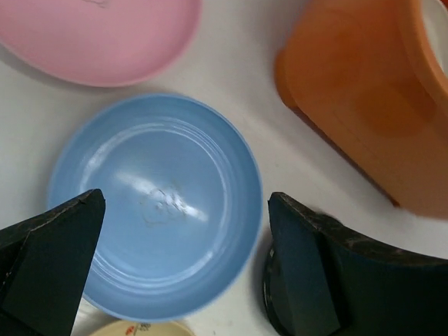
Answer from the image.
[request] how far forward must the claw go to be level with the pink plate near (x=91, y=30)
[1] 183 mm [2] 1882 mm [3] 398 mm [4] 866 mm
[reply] 1
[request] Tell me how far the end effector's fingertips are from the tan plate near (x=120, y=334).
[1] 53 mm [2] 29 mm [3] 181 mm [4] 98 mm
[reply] 3
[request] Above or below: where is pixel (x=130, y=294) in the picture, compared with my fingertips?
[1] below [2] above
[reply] 1
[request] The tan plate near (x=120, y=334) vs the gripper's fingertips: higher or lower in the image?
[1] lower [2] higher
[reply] 1
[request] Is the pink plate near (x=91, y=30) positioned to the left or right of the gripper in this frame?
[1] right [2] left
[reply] 2
